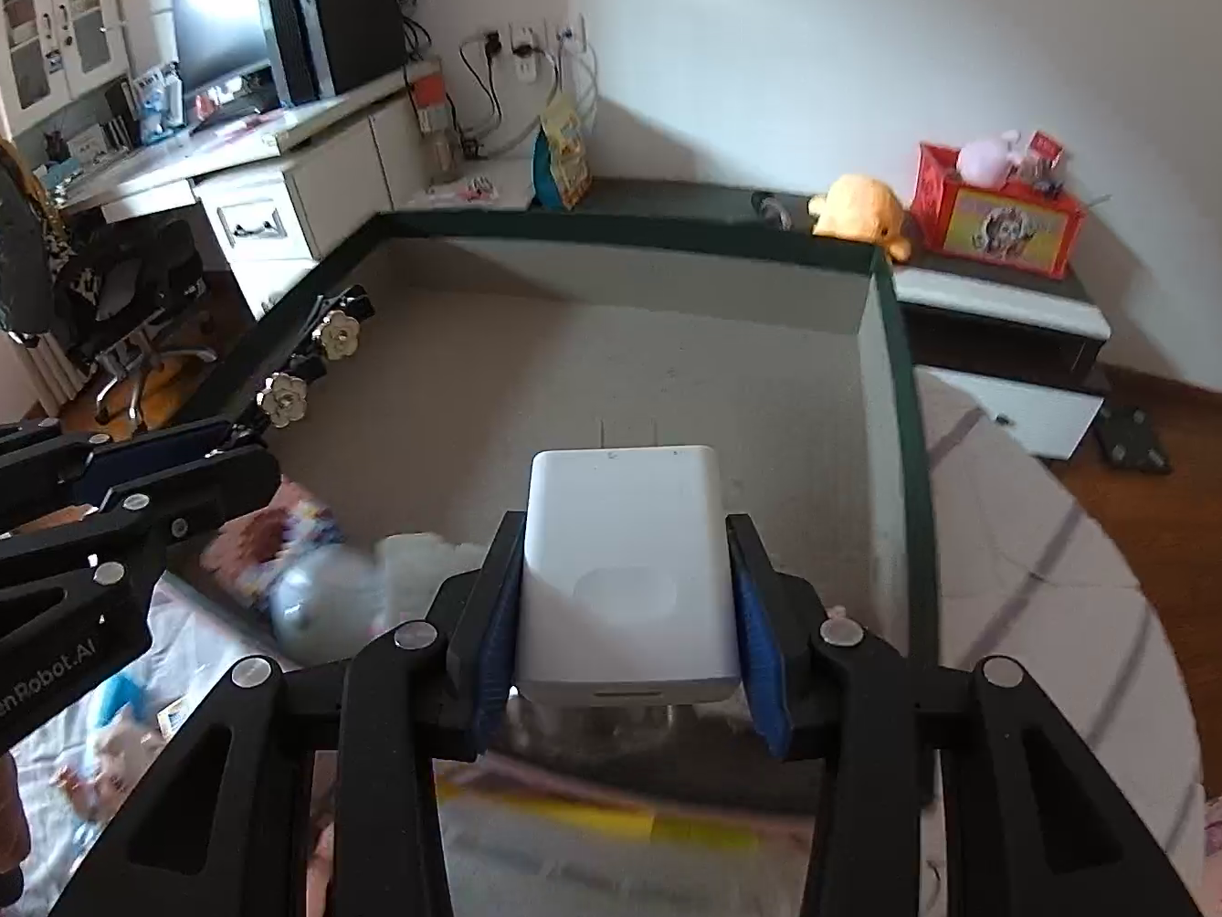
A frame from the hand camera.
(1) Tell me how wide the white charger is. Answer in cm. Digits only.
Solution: 3.7
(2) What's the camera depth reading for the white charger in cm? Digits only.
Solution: 9.7
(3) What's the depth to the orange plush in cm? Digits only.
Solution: 86.8
